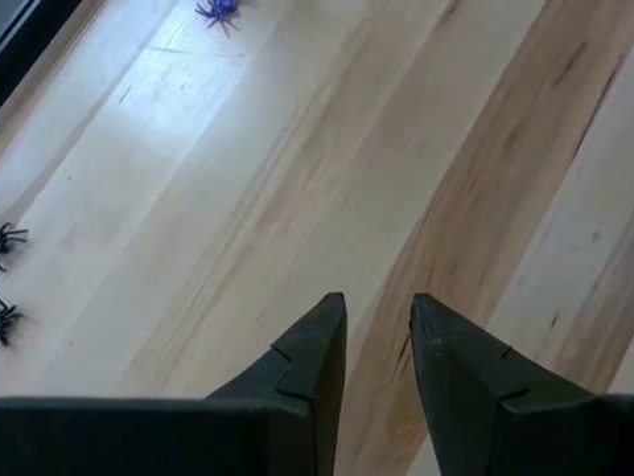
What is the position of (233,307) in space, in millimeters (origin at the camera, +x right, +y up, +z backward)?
(-38, -32, -200)

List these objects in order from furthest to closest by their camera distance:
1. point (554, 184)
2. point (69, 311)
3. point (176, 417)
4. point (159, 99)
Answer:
point (159, 99)
point (69, 311)
point (554, 184)
point (176, 417)

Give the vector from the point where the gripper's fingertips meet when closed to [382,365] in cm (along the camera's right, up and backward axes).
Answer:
(0.9, -3.0, -5.9)

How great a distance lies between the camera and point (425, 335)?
8.5 centimetres

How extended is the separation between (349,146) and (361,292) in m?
0.07

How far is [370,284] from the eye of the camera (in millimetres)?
180

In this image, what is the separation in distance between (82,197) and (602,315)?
0.27 m

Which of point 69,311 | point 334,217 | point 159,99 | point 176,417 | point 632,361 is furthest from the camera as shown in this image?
point 159,99

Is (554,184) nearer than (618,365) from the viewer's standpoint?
No

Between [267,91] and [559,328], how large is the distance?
0.18 meters

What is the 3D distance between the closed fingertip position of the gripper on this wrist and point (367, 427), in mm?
75

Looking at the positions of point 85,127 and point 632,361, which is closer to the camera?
point 632,361

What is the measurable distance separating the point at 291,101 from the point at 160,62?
0.350 feet

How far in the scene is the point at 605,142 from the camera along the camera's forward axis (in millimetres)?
164

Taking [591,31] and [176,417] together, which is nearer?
[176,417]

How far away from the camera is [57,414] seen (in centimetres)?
3.5

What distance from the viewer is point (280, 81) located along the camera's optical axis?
9.34 inches

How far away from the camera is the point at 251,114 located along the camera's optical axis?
0.776 ft

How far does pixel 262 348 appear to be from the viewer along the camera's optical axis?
18.8 centimetres

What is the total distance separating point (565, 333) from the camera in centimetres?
14.7

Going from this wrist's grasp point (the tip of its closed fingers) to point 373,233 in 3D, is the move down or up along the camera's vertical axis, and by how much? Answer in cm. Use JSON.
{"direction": "up", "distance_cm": 2.2}

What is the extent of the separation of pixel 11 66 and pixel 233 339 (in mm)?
284

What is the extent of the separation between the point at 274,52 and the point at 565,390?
9.25 inches

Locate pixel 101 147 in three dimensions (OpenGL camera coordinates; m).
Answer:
(-0.133, 0.056, -0.271)

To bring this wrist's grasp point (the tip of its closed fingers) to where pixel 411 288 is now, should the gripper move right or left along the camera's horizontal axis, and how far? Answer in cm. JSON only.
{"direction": "right", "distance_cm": 2.2}

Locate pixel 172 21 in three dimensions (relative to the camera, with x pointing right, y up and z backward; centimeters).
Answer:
(-9.5, 14.3, -28.9)

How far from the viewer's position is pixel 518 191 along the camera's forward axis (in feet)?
0.56
